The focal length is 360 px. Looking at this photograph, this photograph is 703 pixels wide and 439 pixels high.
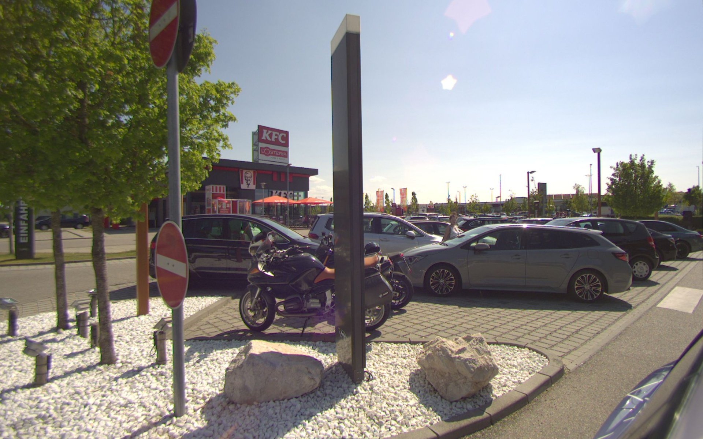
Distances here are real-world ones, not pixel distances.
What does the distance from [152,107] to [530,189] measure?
41.9m

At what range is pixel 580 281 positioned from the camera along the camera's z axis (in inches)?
271

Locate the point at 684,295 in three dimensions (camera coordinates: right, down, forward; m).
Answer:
(6.86, 1.57, 7.39)

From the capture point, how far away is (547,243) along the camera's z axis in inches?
321

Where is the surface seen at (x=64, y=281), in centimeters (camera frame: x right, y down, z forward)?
(-355, 81, 458)

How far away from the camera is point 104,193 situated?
314 cm

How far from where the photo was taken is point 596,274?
679 cm

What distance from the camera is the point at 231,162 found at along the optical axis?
3590 cm

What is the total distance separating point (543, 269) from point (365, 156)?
537 cm

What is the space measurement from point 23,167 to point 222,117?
5.38ft

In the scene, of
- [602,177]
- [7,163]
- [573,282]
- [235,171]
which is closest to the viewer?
[7,163]

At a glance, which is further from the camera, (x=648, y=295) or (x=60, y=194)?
(x=648, y=295)

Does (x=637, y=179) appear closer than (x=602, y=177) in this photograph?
Yes

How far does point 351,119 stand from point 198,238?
549 cm

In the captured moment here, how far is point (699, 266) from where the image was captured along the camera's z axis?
11534mm

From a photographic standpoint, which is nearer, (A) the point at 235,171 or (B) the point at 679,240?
(B) the point at 679,240

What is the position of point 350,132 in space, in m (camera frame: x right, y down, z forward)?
(0.04, -0.67, 3.04)

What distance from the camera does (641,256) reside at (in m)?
9.32

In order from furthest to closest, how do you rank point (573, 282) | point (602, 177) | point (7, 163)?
point (602, 177) → point (573, 282) → point (7, 163)

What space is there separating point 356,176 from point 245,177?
36826mm

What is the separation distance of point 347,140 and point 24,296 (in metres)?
7.48

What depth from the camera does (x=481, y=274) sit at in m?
6.99

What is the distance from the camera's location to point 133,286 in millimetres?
7945
